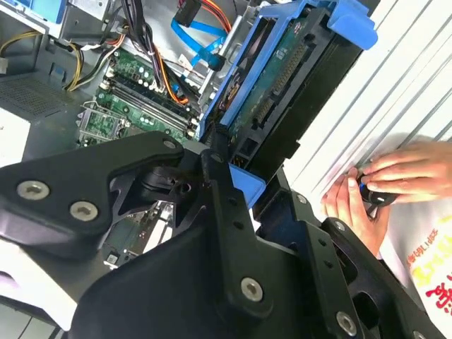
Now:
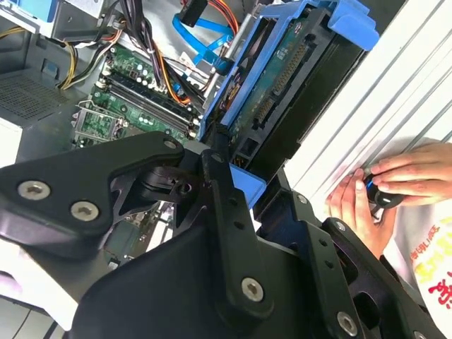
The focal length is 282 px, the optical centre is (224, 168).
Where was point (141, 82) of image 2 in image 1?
[142, 83]
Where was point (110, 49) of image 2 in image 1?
[114, 53]
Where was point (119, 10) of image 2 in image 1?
[122, 16]
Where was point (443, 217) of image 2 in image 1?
[439, 218]
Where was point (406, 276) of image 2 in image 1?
[405, 278]
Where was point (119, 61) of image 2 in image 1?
[122, 64]
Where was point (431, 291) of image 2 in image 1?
[428, 295]
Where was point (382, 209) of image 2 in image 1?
[376, 207]
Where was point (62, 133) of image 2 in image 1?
[67, 133]
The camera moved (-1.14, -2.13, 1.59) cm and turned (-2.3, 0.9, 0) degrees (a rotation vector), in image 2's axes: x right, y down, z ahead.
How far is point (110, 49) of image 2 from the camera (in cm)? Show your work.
Match in image 1: (114, 53)
Lens distortion: small
Without the rotation = (114, 53) rotated by (2.3, -0.9, 0) degrees = (107, 39)
Disparity in y = 39 - 49 = -10 px
Pixels from centre = 39 - 168 = -129 px
Depth = (focal length * move down - pixels from centre * move ahead) / disparity = (282 * (-2.13) - (-129) * 1.59) / (-10) = (-600.66 - (-205.11)) / (-10) = -395.55 / (-10) = 39.6 cm
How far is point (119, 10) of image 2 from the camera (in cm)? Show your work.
Match in image 1: (122, 16)
Lens distortion: small
Without the rotation = (122, 16) rotated by (2.3, -0.9, 0) degrees = (115, 0)
Disparity in y = 0 - 10 = -10 px
Pixels from centre = 0 - 168 = -168 px
Depth = (focal length * move down - pixels from centre * move ahead) / disparity = (282 * (-2.13) - (-168) * 1.59) / (-10) = (-600.66 - (-267.12)) / (-10) = -333.54 / (-10) = 33.4 cm
